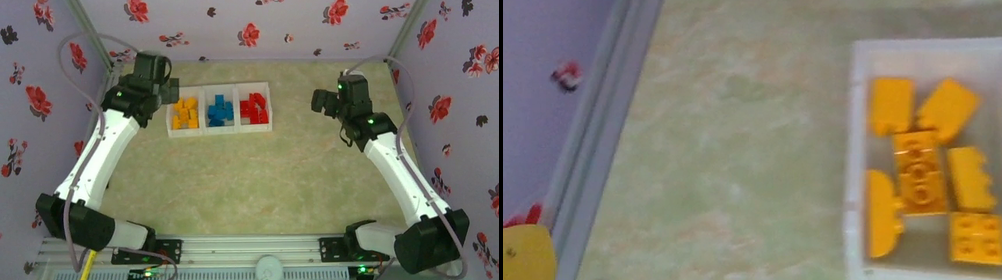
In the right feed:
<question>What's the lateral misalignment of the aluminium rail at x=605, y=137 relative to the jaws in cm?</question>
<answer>Left: 18.1 cm</answer>
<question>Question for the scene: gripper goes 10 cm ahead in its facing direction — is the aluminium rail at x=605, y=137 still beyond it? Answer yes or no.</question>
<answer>Yes</answer>
